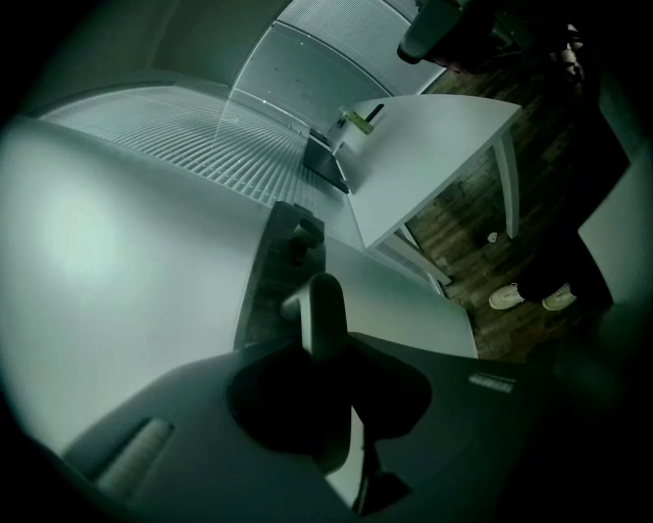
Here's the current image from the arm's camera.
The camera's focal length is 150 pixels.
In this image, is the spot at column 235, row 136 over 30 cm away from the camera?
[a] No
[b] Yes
b
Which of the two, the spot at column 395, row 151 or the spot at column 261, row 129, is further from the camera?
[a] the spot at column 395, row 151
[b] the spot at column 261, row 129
b
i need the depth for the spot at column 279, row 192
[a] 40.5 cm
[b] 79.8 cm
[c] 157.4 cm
a
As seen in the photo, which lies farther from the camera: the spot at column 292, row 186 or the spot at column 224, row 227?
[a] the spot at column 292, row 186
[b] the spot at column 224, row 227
a
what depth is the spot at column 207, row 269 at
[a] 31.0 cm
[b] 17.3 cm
b
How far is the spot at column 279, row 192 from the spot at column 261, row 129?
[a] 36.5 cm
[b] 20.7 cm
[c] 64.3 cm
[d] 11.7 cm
c
